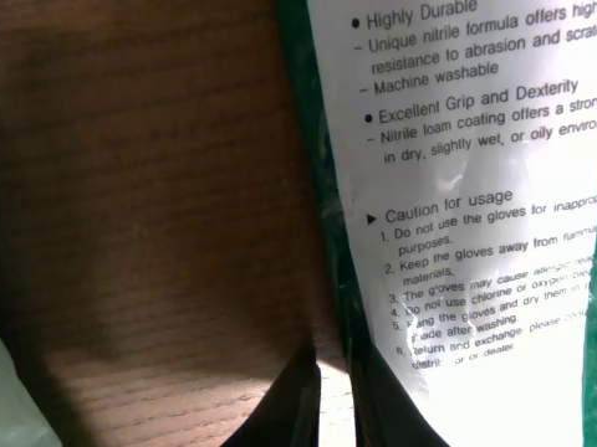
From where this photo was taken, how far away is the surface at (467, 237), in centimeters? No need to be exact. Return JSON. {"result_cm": 8}
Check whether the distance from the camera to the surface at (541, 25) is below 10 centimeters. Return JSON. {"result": true}
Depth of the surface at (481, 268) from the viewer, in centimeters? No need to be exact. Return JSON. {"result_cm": 8}
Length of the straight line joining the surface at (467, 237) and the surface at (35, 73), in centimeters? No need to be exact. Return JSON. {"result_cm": 8}
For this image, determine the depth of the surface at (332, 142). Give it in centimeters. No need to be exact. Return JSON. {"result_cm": 7}
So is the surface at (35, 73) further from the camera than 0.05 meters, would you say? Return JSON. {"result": true}
